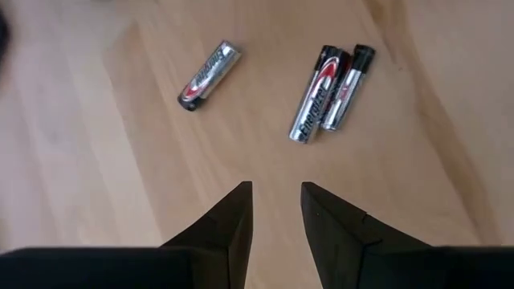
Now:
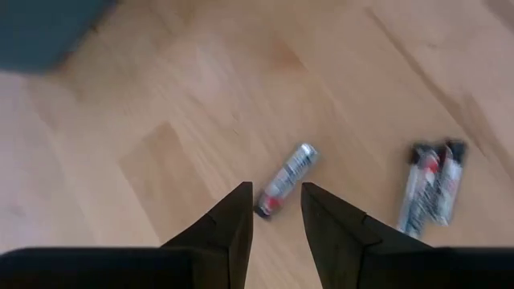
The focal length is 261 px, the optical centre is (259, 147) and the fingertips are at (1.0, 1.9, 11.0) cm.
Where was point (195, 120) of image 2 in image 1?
[154, 19]
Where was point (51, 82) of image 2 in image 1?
out of view
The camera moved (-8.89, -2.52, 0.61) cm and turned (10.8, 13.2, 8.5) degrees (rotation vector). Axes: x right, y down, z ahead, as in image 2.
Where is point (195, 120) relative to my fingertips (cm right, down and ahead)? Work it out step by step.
In image 1: (154, 19)
Lens distortion: small
With the camera's turn undone = (154, 19) rotated by (-10.8, -13.2, -8.5) degrees = (70, 85)
Parallax in x = 70 - 195 = -125 px
Pixels from centre = 70 - 259 = -189 px
Depth = (focal length * move right - pixels from centre * move ahead) / parallax = (261 * (-8.89) - (-189) * 0.61) / (-125) = (-2320.29 - (-115.29)) / (-125) = -2205 / (-125) = 17.6 cm
Right of the camera = (x - centre x) * depth / focal length = (195 - 259) * 17.6 / 261 = -4.3 cm
Down from the camera = (y - centre y) * depth / focal length = (120 - 147) * 17.6 / 261 = -1.8 cm
From the fingertips = (right, down, depth) - fingertips = (-4.3, -1.8, 17.6) - (1.0, 1.9, 11.0) = (-5.3, -3.7, 6.6) cm
If I closed now, would that point be between the fingertips? no
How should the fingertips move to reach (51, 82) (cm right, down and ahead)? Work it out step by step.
In image 1: out of view, so can't triangulate
Depth by eye: about 20.8 cm
Right of the camera: about -16.8 cm
Down from the camera: about -5.2 cm
From the fingertips = (right, down, depth) - fingertips = (-16.8, -5.2, 20.8) - (1.0, 1.9, 11.0) = (-17.8, -7.1, 9.8) cm
If I closed now, would that point be between the fingertips? no
